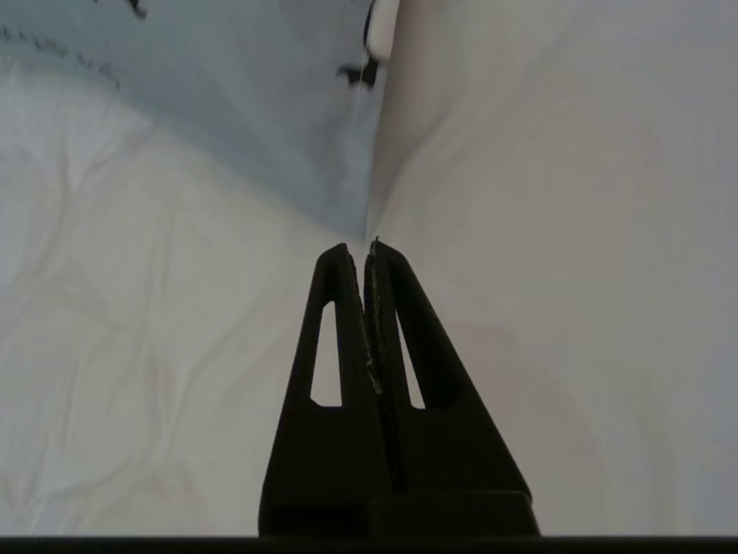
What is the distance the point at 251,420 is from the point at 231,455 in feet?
0.090

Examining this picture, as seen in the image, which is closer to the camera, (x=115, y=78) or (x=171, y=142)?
(x=115, y=78)

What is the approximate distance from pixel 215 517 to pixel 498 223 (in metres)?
0.250

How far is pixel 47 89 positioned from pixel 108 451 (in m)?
0.350

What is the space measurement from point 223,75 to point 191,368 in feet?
0.634

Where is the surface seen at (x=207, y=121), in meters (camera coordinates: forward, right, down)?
(0.272, -0.092, -0.088)

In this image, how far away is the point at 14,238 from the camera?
436 mm

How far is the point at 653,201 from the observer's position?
23.9cm

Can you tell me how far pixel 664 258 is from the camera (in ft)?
0.766

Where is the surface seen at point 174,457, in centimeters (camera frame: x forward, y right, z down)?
(32.6, -13.4, 12.4)

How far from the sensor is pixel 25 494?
0.380 meters

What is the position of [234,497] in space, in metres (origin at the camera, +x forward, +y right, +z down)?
(0.304, -0.086, 0.139)

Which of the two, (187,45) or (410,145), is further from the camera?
(410,145)

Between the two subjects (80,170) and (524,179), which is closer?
(524,179)

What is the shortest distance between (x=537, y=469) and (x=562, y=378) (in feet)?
0.148

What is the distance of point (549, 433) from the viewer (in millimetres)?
241

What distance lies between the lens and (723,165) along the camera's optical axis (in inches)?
9.06

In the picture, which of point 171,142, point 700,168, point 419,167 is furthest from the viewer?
point 171,142

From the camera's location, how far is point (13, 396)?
401 mm

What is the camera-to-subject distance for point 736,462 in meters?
0.212

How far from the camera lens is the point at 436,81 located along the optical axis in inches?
11.53

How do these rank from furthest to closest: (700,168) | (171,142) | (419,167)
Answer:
1. (171,142)
2. (419,167)
3. (700,168)

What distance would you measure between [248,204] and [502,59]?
0.590 ft
